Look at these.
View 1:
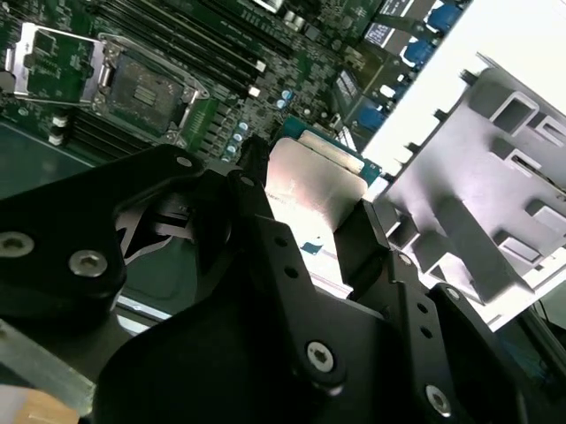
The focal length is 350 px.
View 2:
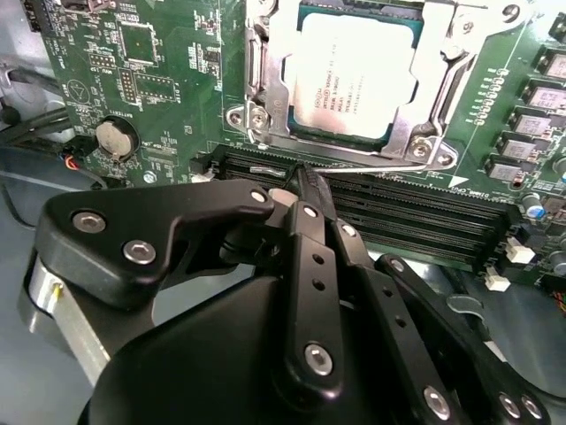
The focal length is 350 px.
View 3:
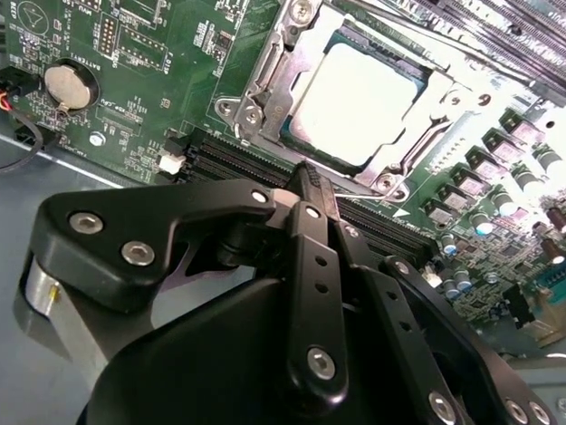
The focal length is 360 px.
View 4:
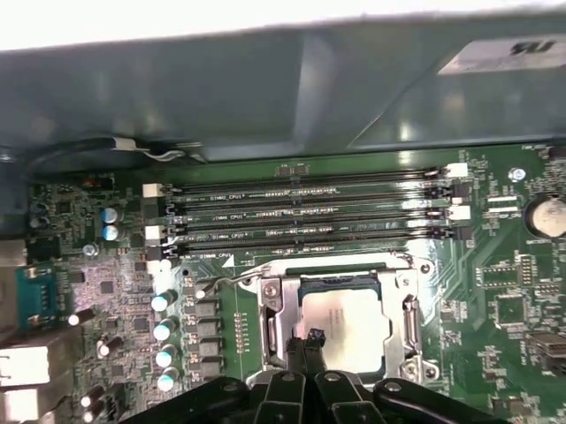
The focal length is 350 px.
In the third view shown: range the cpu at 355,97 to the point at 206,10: 68mm
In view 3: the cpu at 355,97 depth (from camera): 145mm
